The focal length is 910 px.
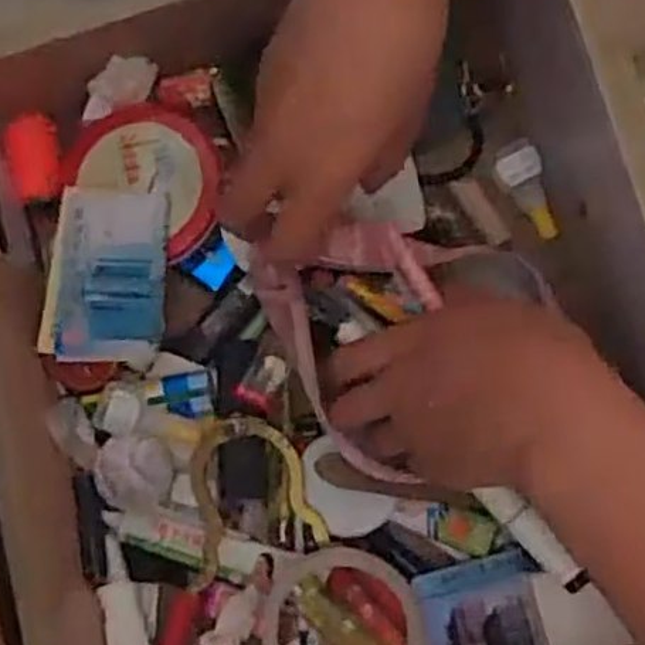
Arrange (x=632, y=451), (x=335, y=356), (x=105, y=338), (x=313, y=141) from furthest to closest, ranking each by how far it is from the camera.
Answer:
(x=105, y=338)
(x=335, y=356)
(x=313, y=141)
(x=632, y=451)

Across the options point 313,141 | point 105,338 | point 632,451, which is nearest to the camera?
point 632,451

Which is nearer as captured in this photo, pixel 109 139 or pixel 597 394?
pixel 597 394

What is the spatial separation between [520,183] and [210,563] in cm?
24.7

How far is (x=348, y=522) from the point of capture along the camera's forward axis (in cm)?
44.3

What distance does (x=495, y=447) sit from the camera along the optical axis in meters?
0.317

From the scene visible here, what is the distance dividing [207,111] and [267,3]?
0.245ft

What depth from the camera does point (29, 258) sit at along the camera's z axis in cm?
46.4

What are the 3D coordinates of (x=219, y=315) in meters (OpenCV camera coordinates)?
(-0.054, -0.004, 0.476)

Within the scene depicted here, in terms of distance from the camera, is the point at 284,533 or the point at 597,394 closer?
the point at 597,394

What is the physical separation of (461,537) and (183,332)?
17.7 centimetres

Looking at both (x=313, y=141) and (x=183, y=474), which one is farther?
(x=183, y=474)

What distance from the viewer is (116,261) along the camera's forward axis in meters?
0.460

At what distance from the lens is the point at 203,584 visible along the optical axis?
44.8cm

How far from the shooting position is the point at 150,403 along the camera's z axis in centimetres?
46.0

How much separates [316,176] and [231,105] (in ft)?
0.386

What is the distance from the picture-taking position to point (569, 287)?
17.78 inches

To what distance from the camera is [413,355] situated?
14.51 inches

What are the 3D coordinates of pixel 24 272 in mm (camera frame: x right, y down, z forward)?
(-151, -25, 457)

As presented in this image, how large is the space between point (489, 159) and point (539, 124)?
0.098 ft

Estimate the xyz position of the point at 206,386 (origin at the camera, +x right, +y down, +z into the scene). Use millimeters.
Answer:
(-59, 33, 462)

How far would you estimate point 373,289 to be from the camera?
0.413 metres

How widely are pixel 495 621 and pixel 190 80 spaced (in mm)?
317
